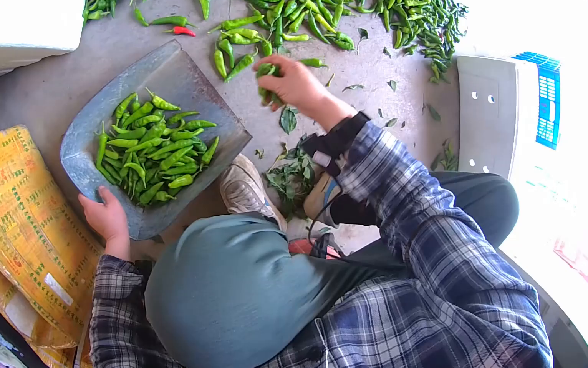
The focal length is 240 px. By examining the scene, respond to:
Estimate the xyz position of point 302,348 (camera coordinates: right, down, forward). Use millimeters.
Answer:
(10, 129, 154)

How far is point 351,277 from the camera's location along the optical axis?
0.31 m

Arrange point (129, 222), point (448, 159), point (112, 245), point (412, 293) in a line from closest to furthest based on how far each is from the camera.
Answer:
1. point (412, 293)
2. point (112, 245)
3. point (129, 222)
4. point (448, 159)

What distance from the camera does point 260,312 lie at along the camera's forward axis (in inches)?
4.91

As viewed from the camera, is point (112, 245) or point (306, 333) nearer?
point (306, 333)

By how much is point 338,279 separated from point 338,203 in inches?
10.73

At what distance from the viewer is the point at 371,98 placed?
559 mm

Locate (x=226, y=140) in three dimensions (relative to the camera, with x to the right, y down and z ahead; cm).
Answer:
(-14.2, -9.2, 48.1)

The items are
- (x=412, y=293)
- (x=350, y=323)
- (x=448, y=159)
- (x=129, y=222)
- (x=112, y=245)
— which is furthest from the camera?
(x=448, y=159)

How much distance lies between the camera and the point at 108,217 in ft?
1.02

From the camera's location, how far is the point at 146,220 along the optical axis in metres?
0.43

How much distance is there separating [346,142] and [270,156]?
0.25m

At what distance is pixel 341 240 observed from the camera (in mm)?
721

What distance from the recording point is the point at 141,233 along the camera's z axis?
39.3cm

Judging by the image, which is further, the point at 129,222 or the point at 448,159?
the point at 448,159

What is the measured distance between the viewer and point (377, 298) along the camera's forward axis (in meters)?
0.19

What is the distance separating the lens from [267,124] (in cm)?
50.0

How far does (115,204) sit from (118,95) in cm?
20.9

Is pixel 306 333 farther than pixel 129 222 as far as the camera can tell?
No

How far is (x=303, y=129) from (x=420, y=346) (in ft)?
1.57

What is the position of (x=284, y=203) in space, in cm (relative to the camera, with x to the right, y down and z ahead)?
(-2.4, 5.0, 59.1)

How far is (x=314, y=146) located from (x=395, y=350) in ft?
0.89

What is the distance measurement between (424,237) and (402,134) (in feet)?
1.56
